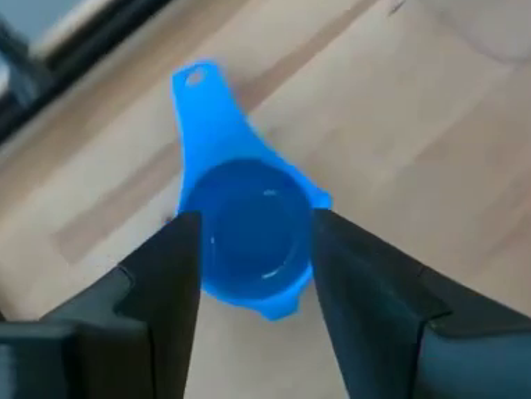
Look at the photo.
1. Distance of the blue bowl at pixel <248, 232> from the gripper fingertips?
137 millimeters
